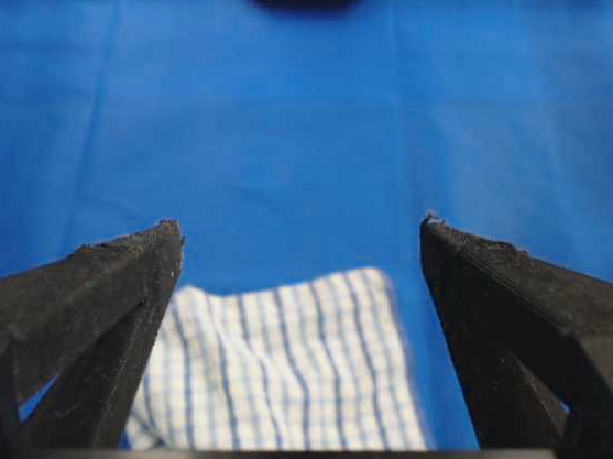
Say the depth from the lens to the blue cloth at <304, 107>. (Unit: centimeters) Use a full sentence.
The camera sees the blue cloth at <304, 107> at a depth of 62.9 cm.

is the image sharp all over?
No, the gripper fingers are fairly crisp but the cloth and background look soft and blurry.

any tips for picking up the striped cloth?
Pinch a raised fold or an edge gently and lift slowly so you don't grab the surface underneath too.

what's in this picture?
Two dark gripper fingers are open on either side of a white cloth with blue stripes, which lies on a bright blue fabric-like surface.

